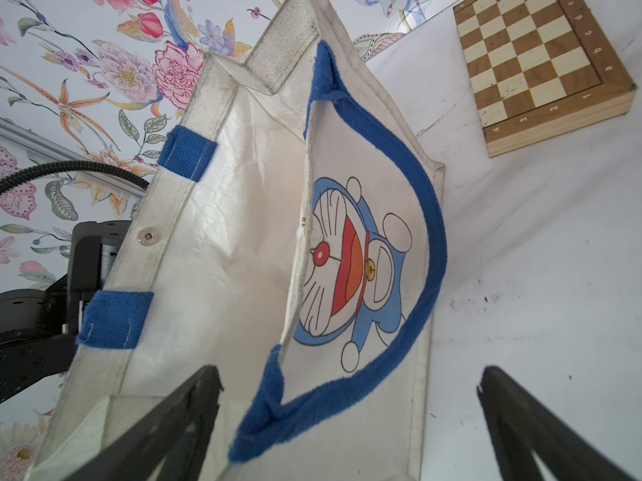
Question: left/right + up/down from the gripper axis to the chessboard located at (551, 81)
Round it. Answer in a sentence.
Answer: To line the gripper up with the chessboard located at (551, 81) in its own frame, it should move 21 centimeters to the right and 9 centimeters up.

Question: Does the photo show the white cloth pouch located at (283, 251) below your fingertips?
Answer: No.

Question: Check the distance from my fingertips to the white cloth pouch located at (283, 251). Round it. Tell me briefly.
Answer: About 25 centimeters from the white cloth pouch located at (283, 251).

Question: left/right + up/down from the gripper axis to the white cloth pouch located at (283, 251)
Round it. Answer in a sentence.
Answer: The in-plane displacement from the gripper axis to the white cloth pouch located at (283, 251) amounts to 8 centimeters to the left and 8 centimeters down.

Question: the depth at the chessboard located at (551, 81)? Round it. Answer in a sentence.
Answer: The depth is 28 centimeters.

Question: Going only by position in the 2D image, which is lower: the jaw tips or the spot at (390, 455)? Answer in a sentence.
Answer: In the 2D image, the spot at (390, 455) appears lower than the jaw tips.

